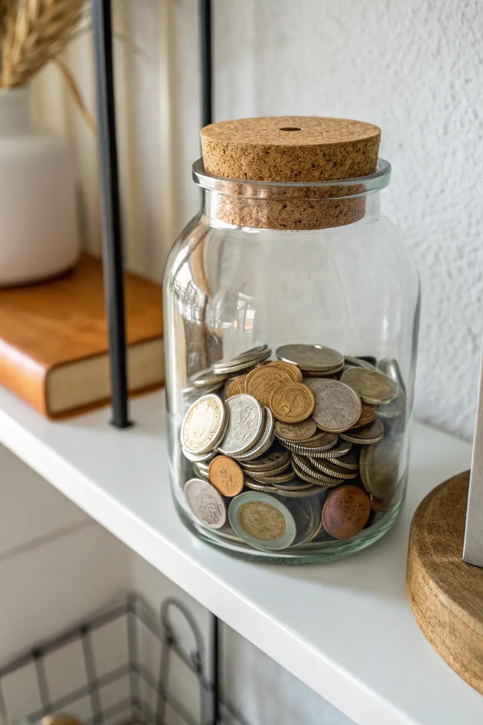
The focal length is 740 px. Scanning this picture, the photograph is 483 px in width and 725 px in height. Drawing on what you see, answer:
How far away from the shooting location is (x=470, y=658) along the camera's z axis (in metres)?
0.29

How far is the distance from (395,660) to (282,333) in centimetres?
19

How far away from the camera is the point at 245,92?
0.54 metres

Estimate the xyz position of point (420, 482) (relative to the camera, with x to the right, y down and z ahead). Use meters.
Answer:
(0.10, 0.07, 0.43)

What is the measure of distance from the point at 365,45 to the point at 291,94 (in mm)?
72

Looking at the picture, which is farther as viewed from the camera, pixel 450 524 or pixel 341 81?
pixel 341 81

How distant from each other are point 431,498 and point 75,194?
45 cm

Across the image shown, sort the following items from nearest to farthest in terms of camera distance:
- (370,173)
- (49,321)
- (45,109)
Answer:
(370,173), (49,321), (45,109)

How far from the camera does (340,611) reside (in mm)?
332

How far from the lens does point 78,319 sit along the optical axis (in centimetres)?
58

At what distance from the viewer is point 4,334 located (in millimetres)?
549

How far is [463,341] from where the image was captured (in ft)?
1.48

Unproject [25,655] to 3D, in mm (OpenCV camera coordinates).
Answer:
(-230, 312, 785)

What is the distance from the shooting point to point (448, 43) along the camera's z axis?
402 millimetres

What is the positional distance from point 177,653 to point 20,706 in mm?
180

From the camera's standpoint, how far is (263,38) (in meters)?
0.51

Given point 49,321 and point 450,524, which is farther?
point 49,321

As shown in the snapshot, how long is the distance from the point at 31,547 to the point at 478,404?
57 centimetres

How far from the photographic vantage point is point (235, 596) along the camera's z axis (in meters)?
0.34

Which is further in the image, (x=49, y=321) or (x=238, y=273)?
(x=49, y=321)

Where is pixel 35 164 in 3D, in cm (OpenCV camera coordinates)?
(-17, -16, 60)

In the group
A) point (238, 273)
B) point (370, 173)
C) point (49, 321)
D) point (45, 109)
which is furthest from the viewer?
point (45, 109)

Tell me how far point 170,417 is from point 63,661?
539 mm
